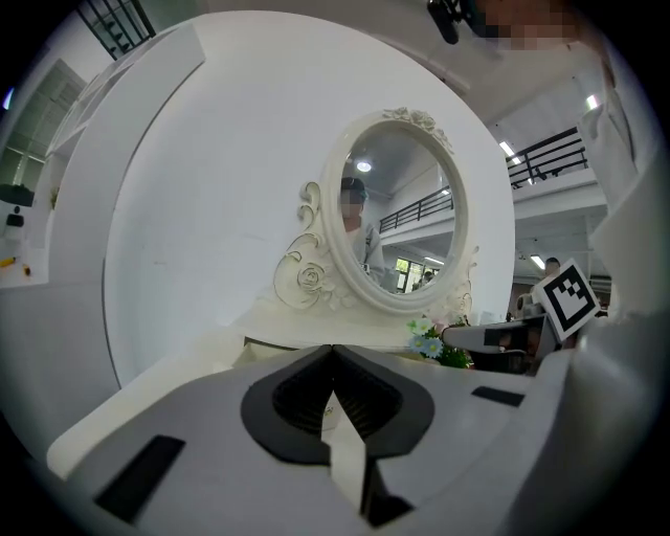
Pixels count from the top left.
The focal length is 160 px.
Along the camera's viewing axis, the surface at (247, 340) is 24.2 cm out.
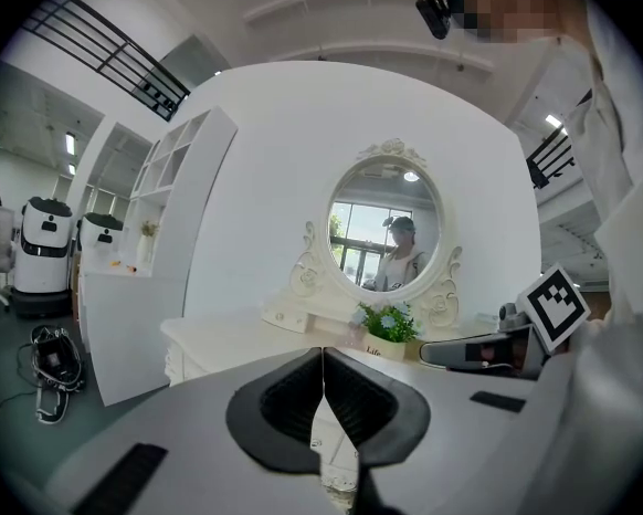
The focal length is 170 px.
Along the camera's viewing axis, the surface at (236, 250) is 81.9 cm out.
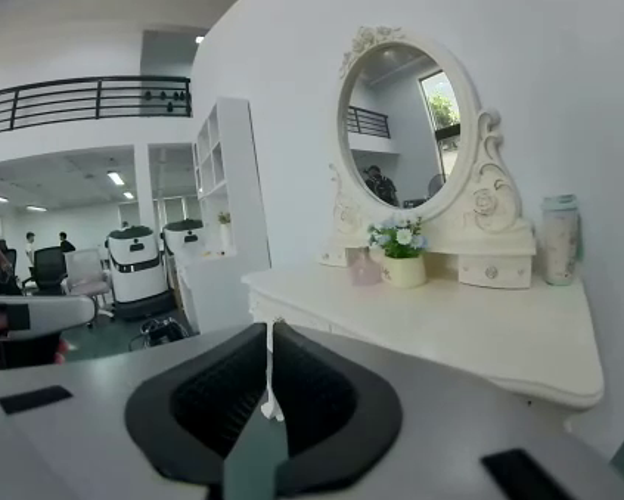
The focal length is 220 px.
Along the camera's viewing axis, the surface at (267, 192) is 145.5 cm out.
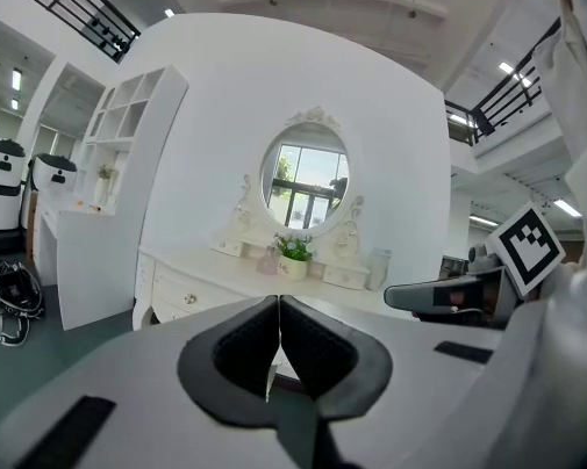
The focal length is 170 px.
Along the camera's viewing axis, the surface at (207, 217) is 95.6 cm out.
